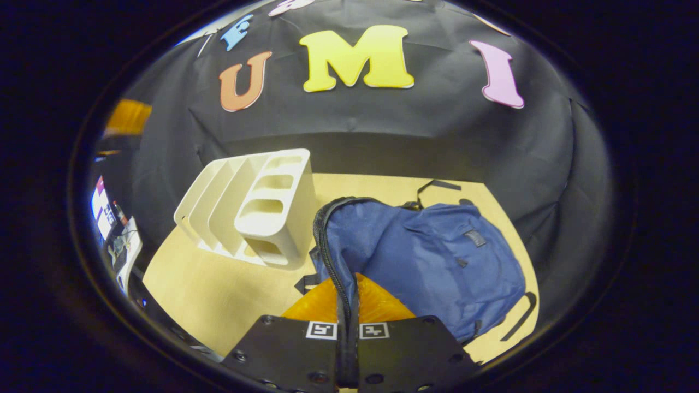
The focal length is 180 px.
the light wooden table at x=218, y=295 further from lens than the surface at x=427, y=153 No
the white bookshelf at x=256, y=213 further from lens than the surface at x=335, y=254 Yes
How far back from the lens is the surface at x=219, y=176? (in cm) Approx. 40.4 centimeters
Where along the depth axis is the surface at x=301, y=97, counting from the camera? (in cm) Approx. 50.2 centimeters
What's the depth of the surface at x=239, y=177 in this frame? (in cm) Approx. 38.1 centimeters
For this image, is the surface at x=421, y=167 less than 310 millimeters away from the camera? No
